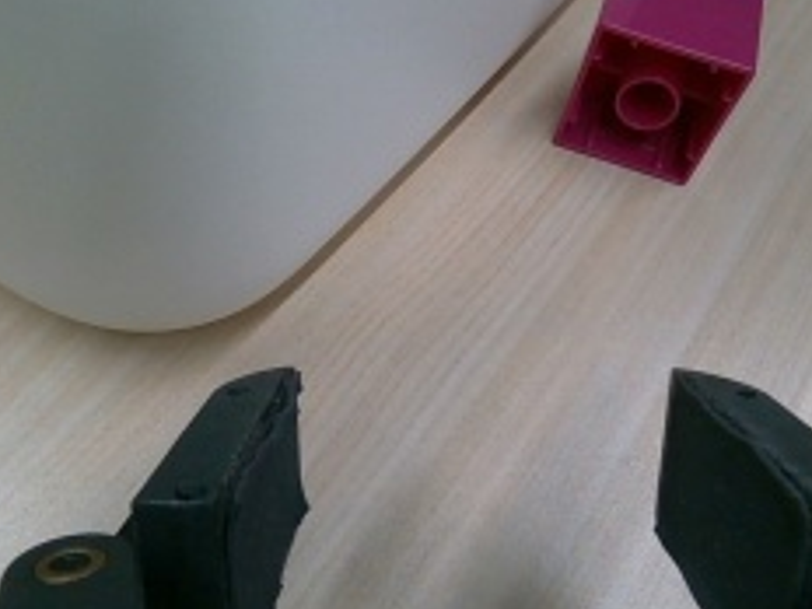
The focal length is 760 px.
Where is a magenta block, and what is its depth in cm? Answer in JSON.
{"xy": [673, 47], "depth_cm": 14.3}
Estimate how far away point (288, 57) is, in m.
0.092
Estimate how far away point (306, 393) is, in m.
0.136
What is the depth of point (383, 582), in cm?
12.2
